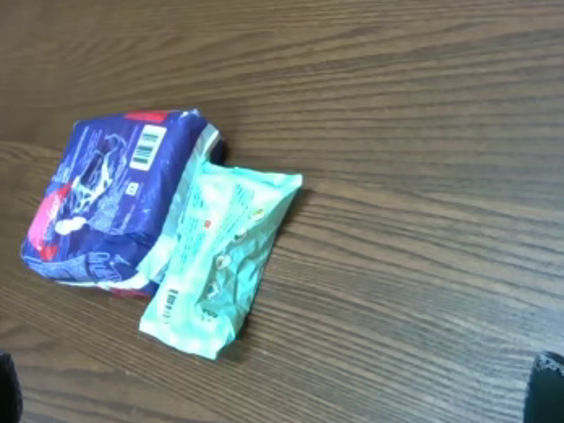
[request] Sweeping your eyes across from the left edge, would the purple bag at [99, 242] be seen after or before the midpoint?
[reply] before
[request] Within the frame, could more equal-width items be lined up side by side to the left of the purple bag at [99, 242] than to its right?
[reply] no
